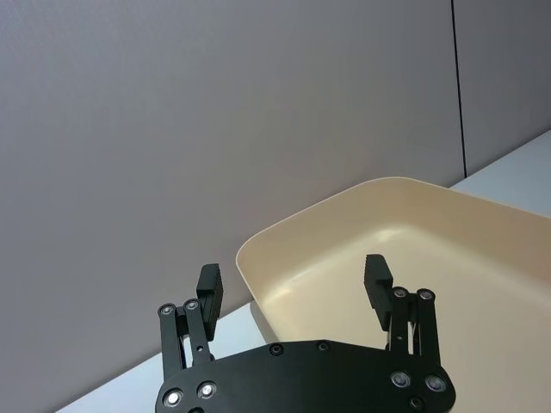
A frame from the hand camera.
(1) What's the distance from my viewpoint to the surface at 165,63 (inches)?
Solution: 12.6
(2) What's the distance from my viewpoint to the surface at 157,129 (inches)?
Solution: 13.1
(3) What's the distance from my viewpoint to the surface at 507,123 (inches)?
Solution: 22.7
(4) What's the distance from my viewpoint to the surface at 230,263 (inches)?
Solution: 16.2
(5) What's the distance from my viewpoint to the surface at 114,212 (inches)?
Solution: 13.2
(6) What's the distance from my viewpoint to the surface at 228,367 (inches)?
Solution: 4.7
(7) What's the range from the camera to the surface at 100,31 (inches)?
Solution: 11.5
